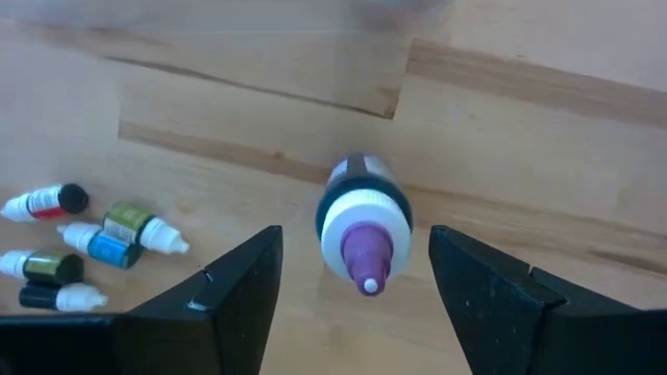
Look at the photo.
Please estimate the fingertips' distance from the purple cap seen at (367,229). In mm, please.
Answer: 16 millimeters.
